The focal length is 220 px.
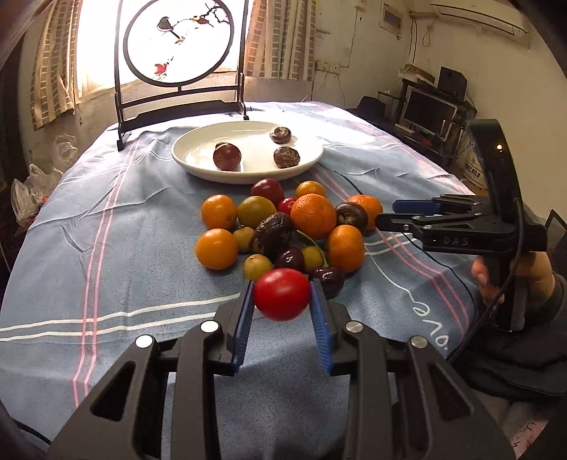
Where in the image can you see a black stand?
(178, 53)

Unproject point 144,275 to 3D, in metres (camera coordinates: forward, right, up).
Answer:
(0.171, -0.128, -0.040)

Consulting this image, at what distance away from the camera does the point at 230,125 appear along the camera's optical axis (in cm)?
42.4

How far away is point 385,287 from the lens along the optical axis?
179mm

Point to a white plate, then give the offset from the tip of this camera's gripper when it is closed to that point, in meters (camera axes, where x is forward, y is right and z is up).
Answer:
(198, 155), offset (0.211, -0.141, 0.167)

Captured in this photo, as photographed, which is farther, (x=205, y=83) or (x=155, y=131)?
(x=205, y=83)

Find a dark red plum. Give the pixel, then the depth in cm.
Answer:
[226, 156], 29.2 cm

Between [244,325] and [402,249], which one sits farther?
[402,249]

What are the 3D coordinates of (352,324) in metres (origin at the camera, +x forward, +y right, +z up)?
(0.079, 0.029, -0.037)

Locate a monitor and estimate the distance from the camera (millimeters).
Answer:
(429, 109), 1143 millimeters

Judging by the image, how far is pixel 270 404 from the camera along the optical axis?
0.322 ft

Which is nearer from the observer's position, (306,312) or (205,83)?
(306,312)

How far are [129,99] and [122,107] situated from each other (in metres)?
0.744

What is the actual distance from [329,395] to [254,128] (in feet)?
1.544

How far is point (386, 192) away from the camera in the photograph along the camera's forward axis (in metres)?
0.317

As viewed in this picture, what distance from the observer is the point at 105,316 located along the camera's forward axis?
133mm

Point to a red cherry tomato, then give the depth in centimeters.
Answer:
(281,293), 10.7 centimeters

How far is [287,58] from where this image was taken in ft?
3.000

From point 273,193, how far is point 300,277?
14.2 cm

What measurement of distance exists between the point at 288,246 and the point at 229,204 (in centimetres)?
7.6

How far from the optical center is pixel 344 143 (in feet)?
1.600

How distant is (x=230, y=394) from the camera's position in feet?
0.327
